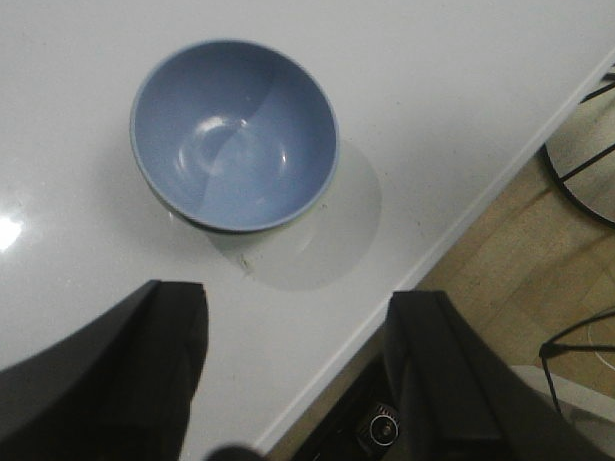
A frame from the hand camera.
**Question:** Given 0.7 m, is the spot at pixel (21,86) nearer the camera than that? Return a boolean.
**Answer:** True

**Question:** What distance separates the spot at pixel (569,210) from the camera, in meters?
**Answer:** Looks like 1.273 m.

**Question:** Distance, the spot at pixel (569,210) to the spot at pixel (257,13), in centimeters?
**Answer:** Close to 111.5 cm.

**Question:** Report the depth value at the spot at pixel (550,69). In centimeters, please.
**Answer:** It's 44.2 cm away.

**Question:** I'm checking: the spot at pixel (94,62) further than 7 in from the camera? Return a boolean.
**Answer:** True

